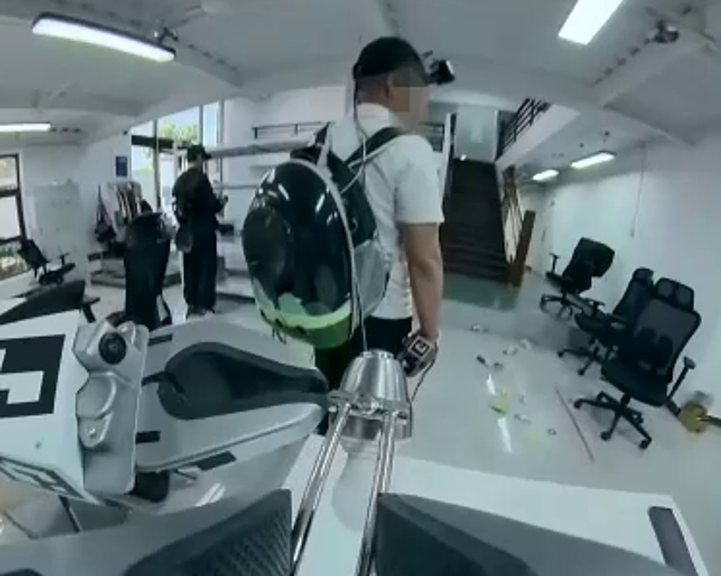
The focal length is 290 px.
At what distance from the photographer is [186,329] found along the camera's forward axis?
0.518 ft

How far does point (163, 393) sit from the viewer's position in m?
0.13

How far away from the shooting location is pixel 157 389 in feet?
0.42

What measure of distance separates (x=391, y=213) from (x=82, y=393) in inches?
25.49

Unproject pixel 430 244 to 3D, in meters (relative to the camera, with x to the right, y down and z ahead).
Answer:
(0.159, -0.101, 0.674)

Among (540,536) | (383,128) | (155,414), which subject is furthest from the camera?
(383,128)

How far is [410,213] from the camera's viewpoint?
655mm

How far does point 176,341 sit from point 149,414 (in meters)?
0.05

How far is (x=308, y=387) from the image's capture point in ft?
0.50

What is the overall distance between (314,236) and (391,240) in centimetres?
20.7

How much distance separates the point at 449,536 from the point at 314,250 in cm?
53.6

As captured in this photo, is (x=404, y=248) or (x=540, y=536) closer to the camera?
(x=540, y=536)

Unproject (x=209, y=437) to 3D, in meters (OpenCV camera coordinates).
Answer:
(-0.072, 0.070, 0.116)

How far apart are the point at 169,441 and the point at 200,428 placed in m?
0.02

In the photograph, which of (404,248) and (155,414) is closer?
(155,414)

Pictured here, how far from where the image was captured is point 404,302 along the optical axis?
2.378 ft

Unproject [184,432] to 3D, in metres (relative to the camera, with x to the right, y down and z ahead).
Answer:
(-0.086, 0.068, 0.116)

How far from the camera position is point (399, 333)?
73.8 centimetres

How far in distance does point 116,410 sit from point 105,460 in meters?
0.03

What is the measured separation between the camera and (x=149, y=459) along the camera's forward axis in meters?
0.10

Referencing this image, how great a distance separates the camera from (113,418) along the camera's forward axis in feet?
0.34

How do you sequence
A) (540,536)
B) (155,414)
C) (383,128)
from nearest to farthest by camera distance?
1. (540,536)
2. (155,414)
3. (383,128)

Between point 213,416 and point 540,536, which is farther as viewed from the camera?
point 213,416
